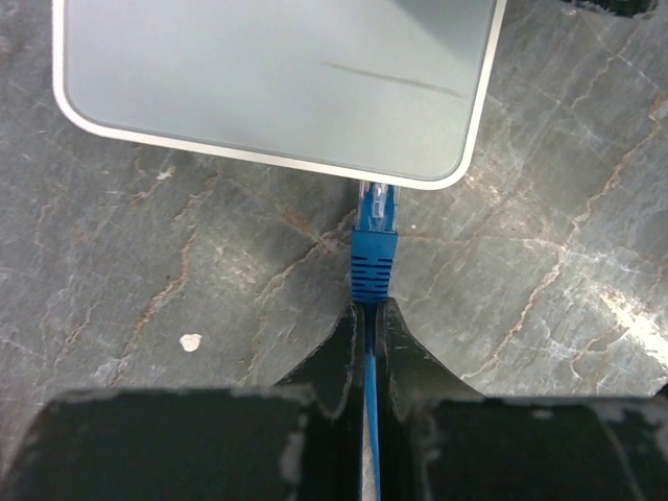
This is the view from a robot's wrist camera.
Input: how far is the switch at pixel column 273, row 84 away from the gripper tips
Output: 75 millimeters.
Input: Distance, please: fingertips to the plug at pixel column 373, row 236.
Output: 32 millimeters.
